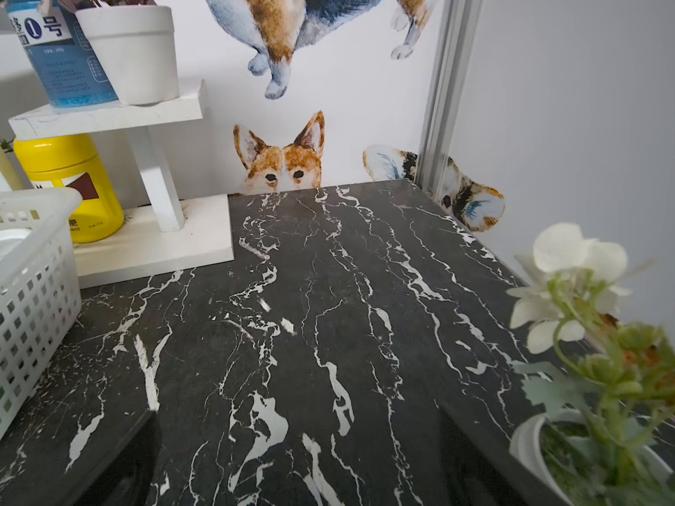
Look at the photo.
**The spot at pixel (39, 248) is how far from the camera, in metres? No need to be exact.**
0.17 metres

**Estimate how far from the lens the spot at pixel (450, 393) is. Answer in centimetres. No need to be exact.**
22 centimetres

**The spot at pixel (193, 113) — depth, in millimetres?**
242 millimetres

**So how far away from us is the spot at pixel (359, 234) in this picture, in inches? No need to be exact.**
15 inches

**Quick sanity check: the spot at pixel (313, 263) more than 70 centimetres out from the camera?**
No

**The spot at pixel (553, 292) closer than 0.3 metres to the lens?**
Yes

